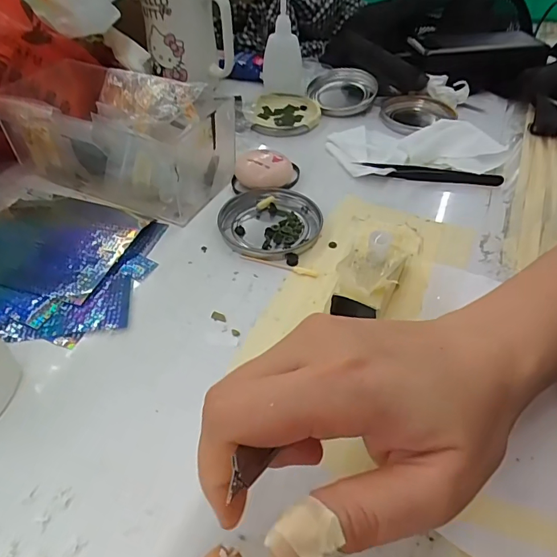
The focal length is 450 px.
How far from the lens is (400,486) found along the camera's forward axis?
13.7cm

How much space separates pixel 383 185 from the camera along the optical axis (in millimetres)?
406

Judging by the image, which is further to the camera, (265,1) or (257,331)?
(265,1)

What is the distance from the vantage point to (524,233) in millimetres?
358

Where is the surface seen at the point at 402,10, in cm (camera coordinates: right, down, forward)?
(18.2, -39.3, 66.7)

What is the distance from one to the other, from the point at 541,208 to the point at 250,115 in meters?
0.286

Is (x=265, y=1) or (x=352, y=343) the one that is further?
(x=265, y=1)

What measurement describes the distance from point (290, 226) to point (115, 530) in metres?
0.231

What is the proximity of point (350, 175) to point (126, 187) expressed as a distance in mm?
194

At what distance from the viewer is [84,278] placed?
310 mm

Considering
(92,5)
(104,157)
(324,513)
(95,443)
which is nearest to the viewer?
(324,513)

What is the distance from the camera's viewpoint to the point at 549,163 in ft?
1.377

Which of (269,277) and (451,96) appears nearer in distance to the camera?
(269,277)

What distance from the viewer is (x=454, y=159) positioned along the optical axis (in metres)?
0.414

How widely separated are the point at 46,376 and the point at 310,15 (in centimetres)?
53.8

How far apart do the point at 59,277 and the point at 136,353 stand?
0.286 feet

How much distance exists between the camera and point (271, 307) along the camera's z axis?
29.9cm

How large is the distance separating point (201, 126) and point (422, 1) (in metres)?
0.482

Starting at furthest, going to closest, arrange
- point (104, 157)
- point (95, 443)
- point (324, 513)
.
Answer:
point (104, 157) > point (95, 443) > point (324, 513)

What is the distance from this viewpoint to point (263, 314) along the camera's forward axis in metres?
0.295

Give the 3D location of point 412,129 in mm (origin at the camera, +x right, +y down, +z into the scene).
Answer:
(136, -151, 459)

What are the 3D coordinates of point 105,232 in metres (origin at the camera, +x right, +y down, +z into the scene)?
(-0.129, -0.035, 0.340)

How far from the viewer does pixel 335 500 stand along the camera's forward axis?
13.3cm
